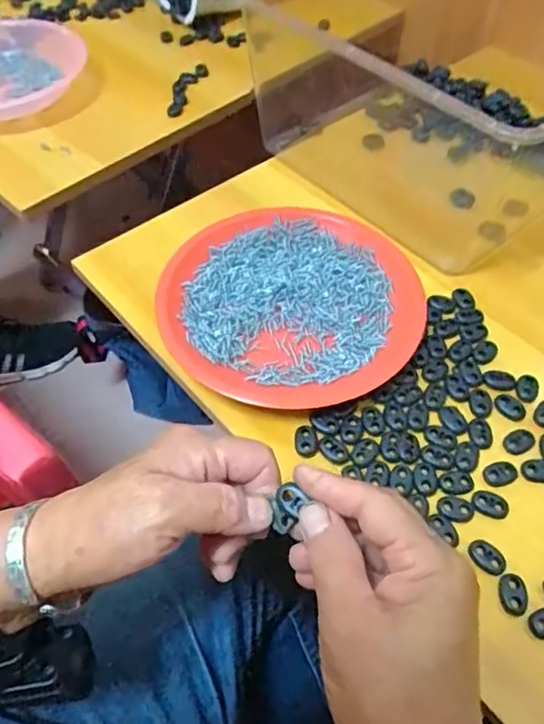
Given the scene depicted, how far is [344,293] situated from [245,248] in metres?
0.090

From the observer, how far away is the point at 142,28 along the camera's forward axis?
0.740 metres

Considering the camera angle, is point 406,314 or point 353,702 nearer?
point 353,702

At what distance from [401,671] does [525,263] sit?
0.373 metres

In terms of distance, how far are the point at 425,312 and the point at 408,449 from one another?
110 mm

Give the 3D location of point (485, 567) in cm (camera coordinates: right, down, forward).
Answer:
(12.4, 11.9, 32.4)

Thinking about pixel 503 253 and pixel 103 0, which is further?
pixel 103 0

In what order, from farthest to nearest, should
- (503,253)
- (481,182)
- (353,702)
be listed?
(481,182) → (503,253) → (353,702)

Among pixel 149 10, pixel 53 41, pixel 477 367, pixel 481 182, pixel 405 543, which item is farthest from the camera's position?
pixel 149 10

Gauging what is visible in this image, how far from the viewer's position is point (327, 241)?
0.462 metres

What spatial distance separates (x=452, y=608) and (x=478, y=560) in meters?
0.127

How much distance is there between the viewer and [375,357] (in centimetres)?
39.5

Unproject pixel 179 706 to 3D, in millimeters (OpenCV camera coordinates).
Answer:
(-60, 223, 361)

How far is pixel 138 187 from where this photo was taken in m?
1.014

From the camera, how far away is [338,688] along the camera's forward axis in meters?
0.210

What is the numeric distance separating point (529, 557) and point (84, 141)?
59.9 cm

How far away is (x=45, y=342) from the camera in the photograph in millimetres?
991

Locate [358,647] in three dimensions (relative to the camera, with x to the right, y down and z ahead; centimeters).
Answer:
(3.2, 10.7, 20.9)

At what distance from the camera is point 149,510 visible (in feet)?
0.777

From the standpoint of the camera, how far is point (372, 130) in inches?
22.83

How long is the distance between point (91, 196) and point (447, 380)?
32.93 inches

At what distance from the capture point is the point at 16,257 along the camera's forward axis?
1273 mm

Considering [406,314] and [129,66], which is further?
[129,66]
